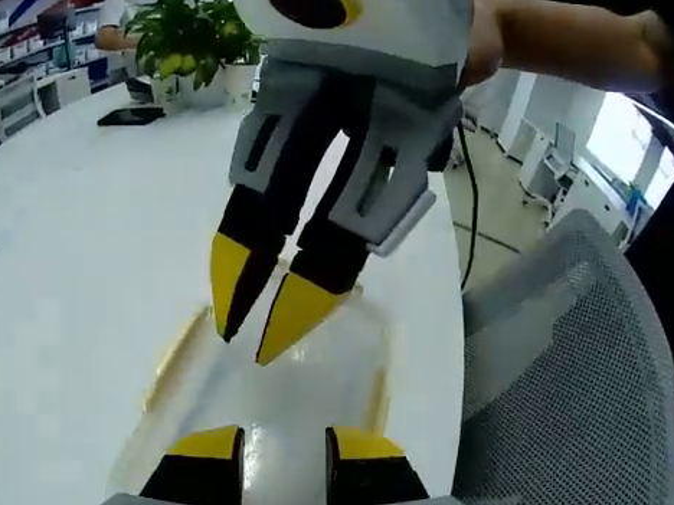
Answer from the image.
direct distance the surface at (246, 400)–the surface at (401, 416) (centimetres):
11.9
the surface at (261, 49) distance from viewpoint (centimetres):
62.0
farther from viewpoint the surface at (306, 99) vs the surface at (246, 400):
surface at (246, 400)
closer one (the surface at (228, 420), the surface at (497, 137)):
surface at (228, 420)
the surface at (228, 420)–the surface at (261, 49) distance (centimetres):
77.4
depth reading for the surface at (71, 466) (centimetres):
10.7
